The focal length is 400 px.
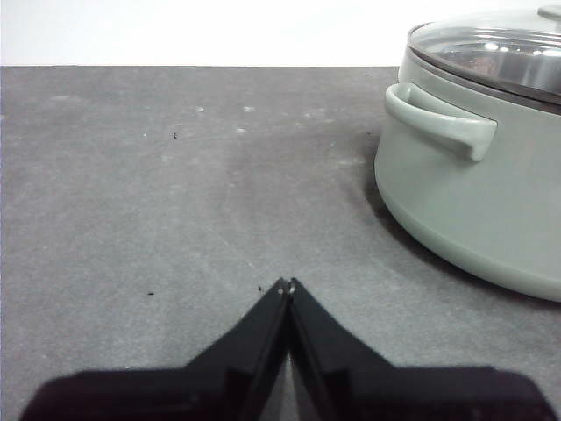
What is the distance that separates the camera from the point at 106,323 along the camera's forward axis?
0.815 feet

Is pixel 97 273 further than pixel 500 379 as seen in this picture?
Yes

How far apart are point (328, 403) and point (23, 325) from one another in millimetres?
244

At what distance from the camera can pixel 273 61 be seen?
72.7cm

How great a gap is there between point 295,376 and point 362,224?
0.24 meters

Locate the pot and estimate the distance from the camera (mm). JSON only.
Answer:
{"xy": [473, 194], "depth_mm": 246}

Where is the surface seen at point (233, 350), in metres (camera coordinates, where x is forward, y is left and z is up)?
(0.085, 0.011, -0.030)

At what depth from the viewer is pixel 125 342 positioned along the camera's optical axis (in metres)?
0.24

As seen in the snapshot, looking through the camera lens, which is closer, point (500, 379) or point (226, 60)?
point (500, 379)

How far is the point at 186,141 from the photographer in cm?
46.0

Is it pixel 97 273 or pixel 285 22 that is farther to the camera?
pixel 285 22

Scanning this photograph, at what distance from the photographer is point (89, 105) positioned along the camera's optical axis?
20.85 inches

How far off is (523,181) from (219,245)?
0.691ft

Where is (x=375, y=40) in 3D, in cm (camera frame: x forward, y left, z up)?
(73.4, -16.3, 31.3)

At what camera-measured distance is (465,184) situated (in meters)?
0.25

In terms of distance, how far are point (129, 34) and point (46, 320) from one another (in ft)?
1.84

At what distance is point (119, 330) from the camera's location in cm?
24.5

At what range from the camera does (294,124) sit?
0.51m
